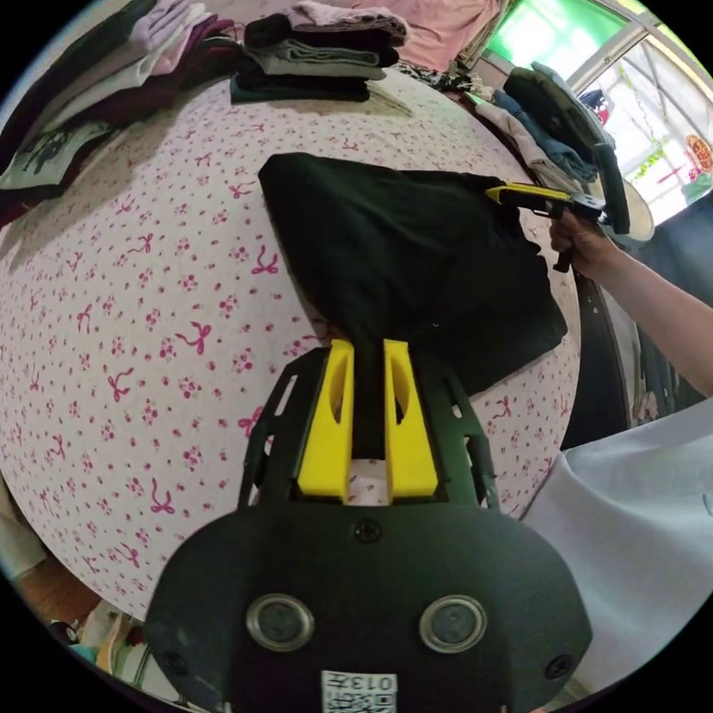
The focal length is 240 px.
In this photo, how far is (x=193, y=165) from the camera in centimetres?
22.6

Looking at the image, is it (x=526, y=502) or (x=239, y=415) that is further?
(x=526, y=502)

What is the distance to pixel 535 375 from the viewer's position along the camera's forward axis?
0.961 ft

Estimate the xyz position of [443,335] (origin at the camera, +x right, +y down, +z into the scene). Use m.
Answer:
(0.093, -0.022, 0.247)

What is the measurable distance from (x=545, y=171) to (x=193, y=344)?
2.914 ft

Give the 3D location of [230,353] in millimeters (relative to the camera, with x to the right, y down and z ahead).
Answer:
(-115, -2, 206)

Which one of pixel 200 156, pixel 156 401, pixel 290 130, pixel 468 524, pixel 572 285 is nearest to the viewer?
pixel 468 524

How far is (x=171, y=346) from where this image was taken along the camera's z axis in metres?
0.191

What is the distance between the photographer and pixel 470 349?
253 mm

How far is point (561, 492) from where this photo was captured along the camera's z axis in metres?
0.244

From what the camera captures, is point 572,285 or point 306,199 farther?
point 572,285

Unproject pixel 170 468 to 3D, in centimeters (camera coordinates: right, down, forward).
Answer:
(-17.1, 10.4, 17.1)

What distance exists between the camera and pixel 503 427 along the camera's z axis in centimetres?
26.1

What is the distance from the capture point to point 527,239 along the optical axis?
358 millimetres

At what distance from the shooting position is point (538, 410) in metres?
0.283

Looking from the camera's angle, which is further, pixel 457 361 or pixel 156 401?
pixel 457 361

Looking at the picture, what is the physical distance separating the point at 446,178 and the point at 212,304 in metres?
0.356

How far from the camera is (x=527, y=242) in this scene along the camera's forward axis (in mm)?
322

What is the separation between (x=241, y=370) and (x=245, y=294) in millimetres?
74

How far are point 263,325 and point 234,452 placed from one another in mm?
119

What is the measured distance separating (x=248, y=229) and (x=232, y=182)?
8.8 centimetres

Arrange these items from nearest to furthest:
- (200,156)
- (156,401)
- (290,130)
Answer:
(156,401) → (200,156) → (290,130)

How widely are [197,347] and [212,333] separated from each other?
2.0 centimetres
